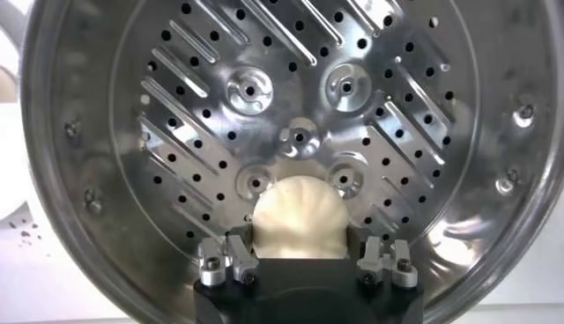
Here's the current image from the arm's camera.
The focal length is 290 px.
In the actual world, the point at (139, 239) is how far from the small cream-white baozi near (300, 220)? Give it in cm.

About 12.3 centimetres.

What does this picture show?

A black gripper with metal fittings is at a pale, rounded bun over a shiny perforated metal steamer on a white surface.

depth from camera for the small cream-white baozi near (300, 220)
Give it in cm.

About 22.2 centimetres.

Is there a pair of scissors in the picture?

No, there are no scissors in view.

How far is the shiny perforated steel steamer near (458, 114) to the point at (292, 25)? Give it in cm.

About 14.6 centimetres.

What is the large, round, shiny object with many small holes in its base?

A metal steamer basket

